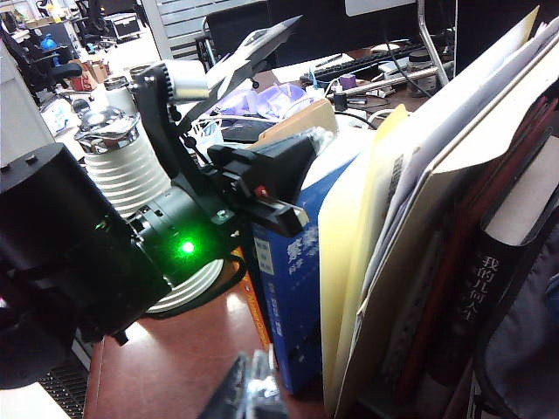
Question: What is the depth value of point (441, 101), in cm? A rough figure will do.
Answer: Maybe 19cm.

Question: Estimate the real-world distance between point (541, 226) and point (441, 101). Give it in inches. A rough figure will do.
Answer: I get 5in.

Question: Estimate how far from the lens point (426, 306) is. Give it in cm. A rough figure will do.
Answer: Close to 30cm.

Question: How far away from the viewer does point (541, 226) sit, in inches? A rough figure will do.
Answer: 10in from the camera.

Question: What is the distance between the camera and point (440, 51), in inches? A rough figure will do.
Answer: Around 43in.

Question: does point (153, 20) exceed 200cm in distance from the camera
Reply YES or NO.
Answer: YES.

